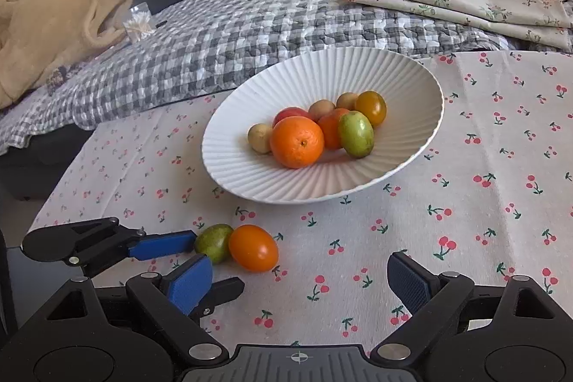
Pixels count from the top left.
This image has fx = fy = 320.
[request] Determine whether the orange tomato seen at (253, 247) is narrower than 6 centimetres. Return a boolean.
[reply] True
[request] Determine whether the green fruit seen at (356, 132) is narrower than 1.5 centimetres. Return a boolean.
[reply] False
[request] Give an estimate of the distance between the ribbed white plate seen at (305, 79) and the green fruit seen at (356, 132). Use cm. Reply in plain English.
[reply] Best guess: 13.0 centimetres.
[request] Range to the ribbed white plate (cm)? Reply in plain English.
[reply] The camera is 33.8 centimetres from the ribbed white plate.
[request] how far away is the orange tomato seen at (253, 247) from the cherry-print cloth seen at (528, 180)
Use cm. Reply in plain English.
[reply] Straight line: 21.4 centimetres.
